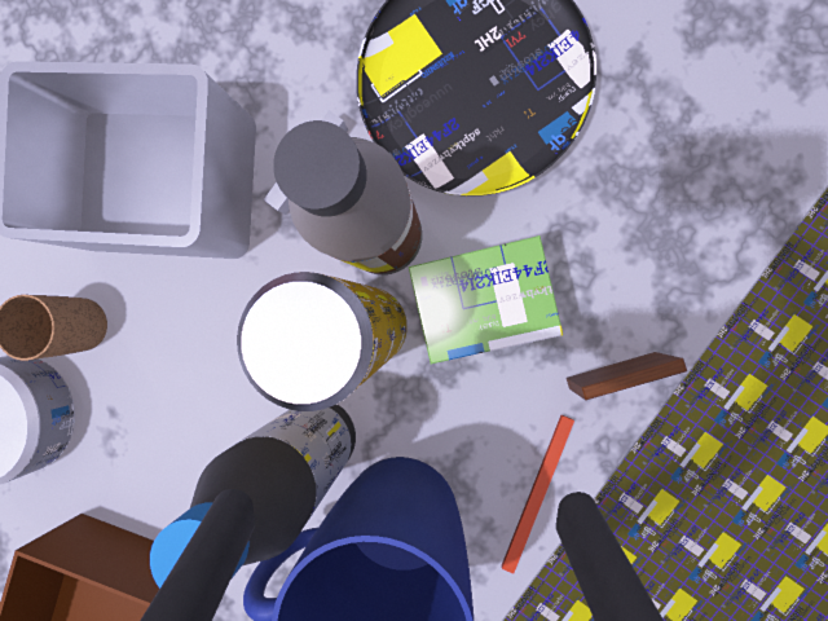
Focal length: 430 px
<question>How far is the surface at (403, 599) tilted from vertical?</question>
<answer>5°</answer>
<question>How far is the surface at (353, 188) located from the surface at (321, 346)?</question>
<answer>57 mm</answer>
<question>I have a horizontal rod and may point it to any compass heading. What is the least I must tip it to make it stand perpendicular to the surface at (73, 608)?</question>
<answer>90°</answer>
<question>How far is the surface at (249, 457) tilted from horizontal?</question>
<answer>65°</answer>
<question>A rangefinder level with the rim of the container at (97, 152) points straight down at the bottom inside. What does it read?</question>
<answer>53 mm</answer>
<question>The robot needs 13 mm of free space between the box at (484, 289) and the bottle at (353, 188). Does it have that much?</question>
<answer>no</answer>
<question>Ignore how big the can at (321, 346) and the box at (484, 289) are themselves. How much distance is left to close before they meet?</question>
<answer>12 mm</answer>
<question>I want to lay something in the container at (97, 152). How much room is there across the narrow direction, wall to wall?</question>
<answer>90 mm</answer>
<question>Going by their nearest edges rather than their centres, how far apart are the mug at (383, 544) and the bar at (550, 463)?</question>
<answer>35 mm</answer>
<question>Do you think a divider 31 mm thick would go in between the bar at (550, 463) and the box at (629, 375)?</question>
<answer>no</answer>
